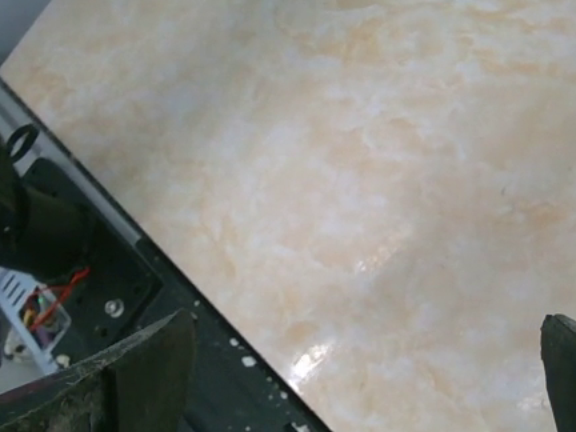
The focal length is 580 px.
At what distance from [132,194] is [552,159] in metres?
0.328

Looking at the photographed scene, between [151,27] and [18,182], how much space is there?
193 millimetres

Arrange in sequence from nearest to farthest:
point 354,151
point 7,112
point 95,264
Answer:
point 354,151 < point 95,264 < point 7,112

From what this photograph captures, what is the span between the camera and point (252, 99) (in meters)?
0.461

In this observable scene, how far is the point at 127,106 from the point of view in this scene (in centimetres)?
53.4

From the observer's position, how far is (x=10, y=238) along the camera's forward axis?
0.419 metres

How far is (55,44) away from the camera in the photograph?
0.618 metres

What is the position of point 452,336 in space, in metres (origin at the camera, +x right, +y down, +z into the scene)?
(0.096, 0.070, 0.322)

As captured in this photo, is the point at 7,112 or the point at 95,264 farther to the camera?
the point at 7,112

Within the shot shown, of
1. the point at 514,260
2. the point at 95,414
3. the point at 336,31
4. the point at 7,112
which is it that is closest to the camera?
the point at 95,414

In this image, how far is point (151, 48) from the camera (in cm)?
54.2

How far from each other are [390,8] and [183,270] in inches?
9.62

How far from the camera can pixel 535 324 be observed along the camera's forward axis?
0.983 ft

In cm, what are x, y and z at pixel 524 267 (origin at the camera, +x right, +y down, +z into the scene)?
(13.5, 2.9, 31.3)

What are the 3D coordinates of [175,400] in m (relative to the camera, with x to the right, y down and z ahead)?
(-0.026, 0.044, 0.139)

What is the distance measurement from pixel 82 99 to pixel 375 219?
12.93 inches

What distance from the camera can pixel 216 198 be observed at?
1.466 ft

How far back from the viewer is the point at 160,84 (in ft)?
1.706

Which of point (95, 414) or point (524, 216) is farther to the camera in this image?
point (524, 216)

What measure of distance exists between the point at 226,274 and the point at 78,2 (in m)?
0.363

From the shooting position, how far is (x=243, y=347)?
0.393 metres

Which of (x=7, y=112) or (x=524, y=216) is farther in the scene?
(x=7, y=112)

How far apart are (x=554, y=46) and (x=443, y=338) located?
0.643 feet
